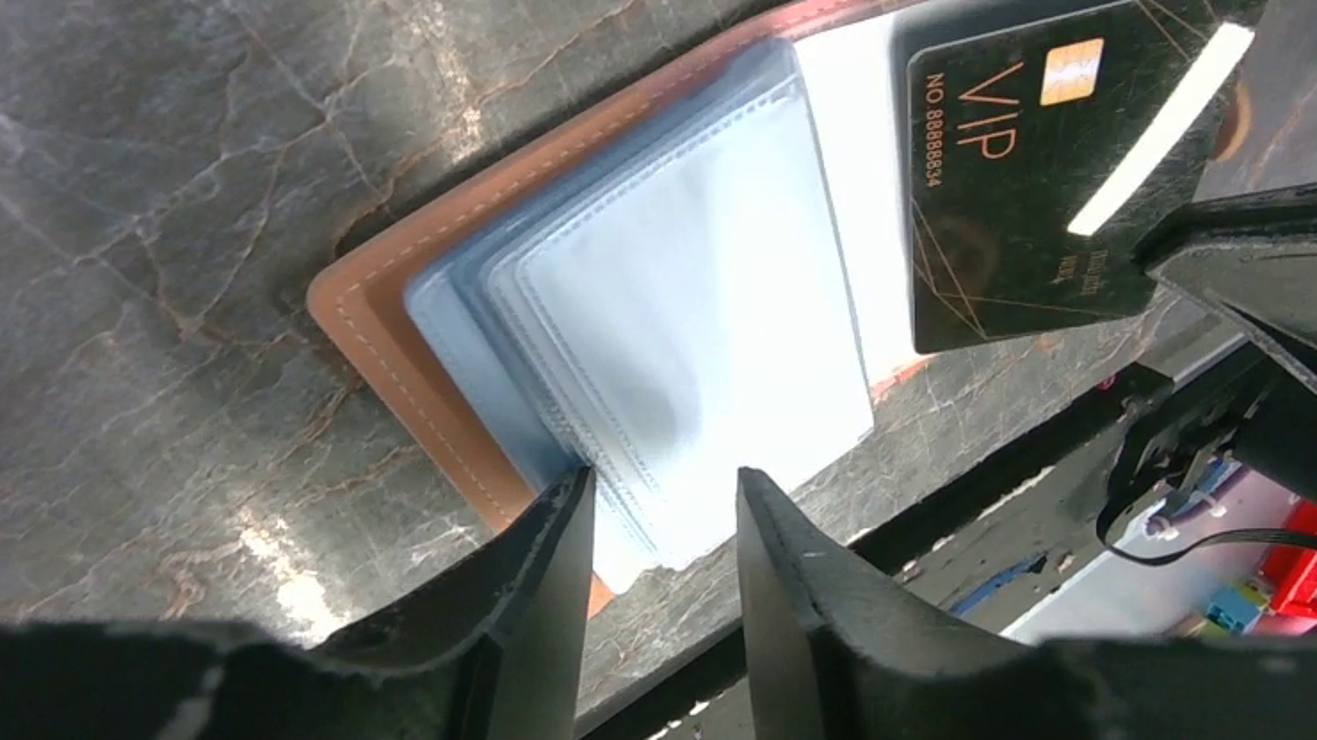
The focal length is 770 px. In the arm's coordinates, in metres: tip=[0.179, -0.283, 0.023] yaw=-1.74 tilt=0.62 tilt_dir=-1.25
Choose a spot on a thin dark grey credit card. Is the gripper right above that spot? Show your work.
Thin dark grey credit card: at (1066, 109)
Spot straight below the gripper: (655, 476)
Offset right in the image ≈ 0.071 m
Offset up in the image ≈ 0.065 m
Image right, in the arm's axes = (cos(yaw), sin(yaw)) = (cos(-1.74), sin(-1.74)) = (-0.168, -0.986)
Image up, in the arm's axes = (-sin(yaw), cos(yaw)) = (0.986, -0.168)
Move = offset right × image right + offset up × image up = 0.071 × (-0.168, -0.986) + 0.065 × (0.986, -0.168) = (0.052, -0.081) m
New position = tip + move = (0.179, -0.283) + (0.052, -0.081) = (0.231, -0.364) m
Distance to move = √(0.052² + (-0.081)²) = 0.096 m
Lined up (within 0.02 m)? 0.096 ≥ 0.02, so no
